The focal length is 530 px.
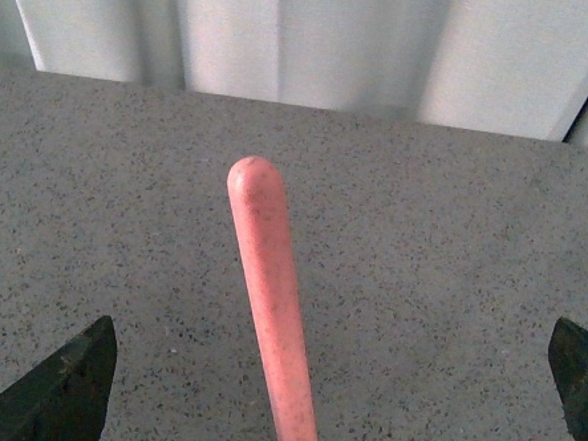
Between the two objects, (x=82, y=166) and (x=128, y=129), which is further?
(x=128, y=129)

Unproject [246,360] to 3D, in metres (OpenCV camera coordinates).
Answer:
(-0.025, 0.073, 0.277)

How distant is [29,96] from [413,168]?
296mm

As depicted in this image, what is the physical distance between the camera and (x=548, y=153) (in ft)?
1.32

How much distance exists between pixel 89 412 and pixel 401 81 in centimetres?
39.3

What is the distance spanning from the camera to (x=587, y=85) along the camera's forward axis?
1.264ft

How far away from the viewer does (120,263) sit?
0.31 m

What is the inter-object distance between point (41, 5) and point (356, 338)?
31.9cm

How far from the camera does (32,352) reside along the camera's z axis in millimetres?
270

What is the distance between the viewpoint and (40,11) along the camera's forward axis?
37.7 cm

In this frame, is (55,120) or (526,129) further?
(526,129)

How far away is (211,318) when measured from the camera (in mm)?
291

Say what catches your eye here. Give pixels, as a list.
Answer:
- pink chopstick [279, 327]

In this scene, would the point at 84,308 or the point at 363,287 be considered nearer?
the point at 84,308

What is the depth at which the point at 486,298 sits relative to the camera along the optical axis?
315 mm

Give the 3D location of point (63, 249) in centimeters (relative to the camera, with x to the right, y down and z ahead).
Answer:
(-13.9, 1.7, 31.3)

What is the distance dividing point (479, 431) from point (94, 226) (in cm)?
24.6

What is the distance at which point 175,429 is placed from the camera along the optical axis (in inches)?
9.87
